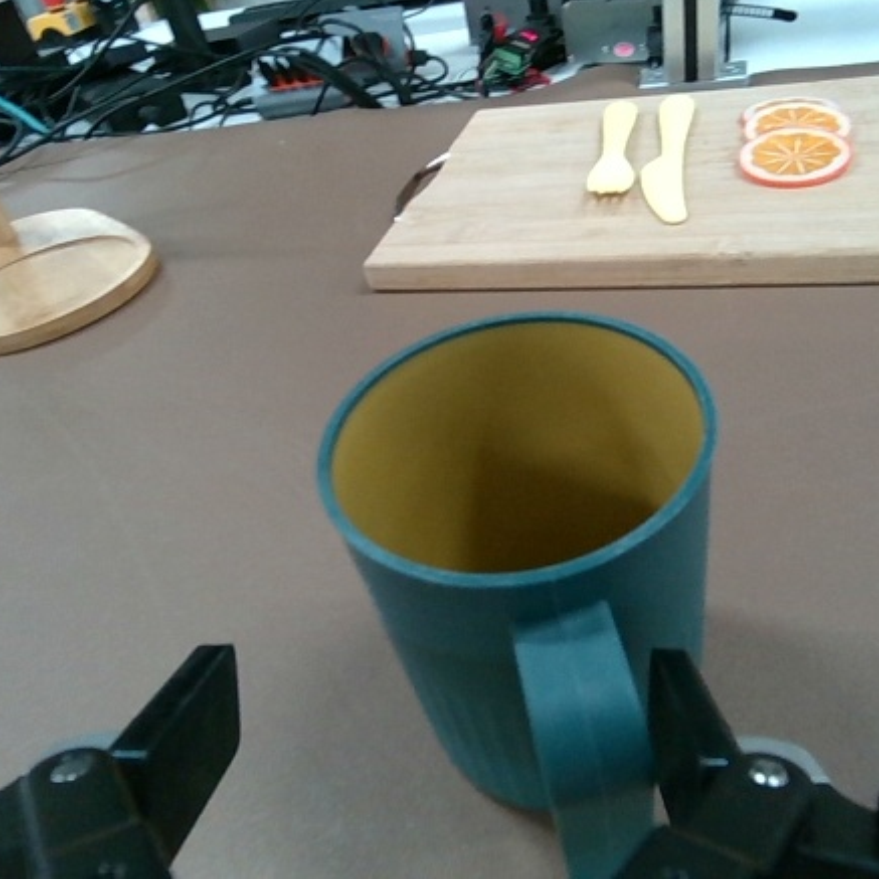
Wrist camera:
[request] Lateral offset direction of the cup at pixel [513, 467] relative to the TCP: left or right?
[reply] right
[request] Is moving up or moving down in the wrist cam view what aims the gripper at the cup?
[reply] up
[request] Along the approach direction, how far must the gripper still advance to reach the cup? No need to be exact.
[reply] roughly 5 cm
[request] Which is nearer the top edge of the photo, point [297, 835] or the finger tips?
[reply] the finger tips
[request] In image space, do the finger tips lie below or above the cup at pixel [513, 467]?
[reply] below
